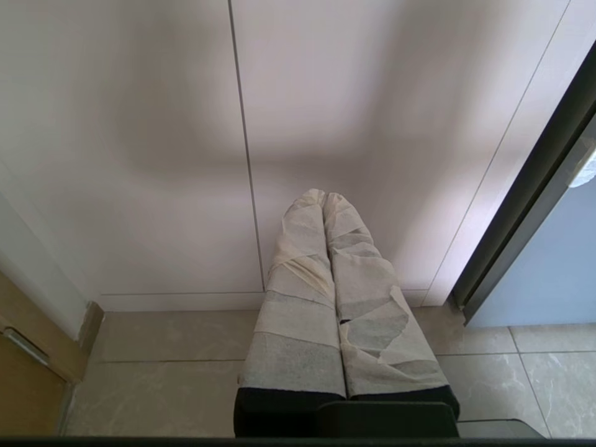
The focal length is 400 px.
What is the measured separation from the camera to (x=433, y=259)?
3.482 ft

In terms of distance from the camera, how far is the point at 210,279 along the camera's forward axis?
43.34 inches

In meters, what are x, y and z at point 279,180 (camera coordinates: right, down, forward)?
(-0.039, -0.087, 0.821)

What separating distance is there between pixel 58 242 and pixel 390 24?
2.728ft

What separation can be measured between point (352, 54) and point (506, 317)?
0.90 metres

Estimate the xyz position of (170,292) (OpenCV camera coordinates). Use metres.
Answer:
(-0.363, 0.197, 1.140)

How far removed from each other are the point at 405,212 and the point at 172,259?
1.895 feet

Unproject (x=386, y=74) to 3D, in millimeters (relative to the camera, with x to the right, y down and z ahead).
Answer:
(139, -235, 648)

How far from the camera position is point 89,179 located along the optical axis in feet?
2.56

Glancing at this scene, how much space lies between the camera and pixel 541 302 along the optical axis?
3.573ft

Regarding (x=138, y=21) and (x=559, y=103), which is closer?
(x=138, y=21)

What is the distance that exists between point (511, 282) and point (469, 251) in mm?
123

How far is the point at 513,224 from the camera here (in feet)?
2.99

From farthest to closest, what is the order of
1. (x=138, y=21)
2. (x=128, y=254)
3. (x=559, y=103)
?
(x=128, y=254) → (x=559, y=103) → (x=138, y=21)

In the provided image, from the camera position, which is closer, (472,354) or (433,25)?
(433,25)

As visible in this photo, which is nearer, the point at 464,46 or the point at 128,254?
the point at 464,46

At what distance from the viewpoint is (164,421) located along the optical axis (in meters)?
1.04

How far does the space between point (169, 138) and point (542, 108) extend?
2.137 ft

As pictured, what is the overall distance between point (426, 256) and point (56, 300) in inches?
36.66

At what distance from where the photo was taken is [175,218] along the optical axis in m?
0.89

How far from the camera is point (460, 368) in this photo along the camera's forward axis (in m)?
1.16

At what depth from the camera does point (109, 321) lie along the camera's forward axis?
3.960ft

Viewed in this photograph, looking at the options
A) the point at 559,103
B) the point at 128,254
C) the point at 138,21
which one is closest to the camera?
the point at 138,21
